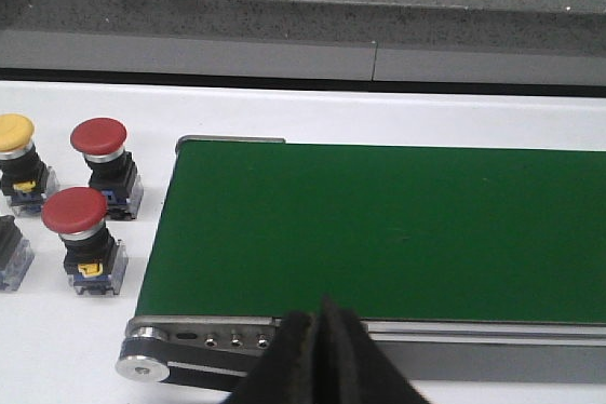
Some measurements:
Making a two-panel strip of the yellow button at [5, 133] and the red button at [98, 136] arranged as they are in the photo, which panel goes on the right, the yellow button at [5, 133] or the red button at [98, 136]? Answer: The red button.
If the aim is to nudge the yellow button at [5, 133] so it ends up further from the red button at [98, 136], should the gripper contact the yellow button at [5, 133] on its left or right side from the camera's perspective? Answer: Right.
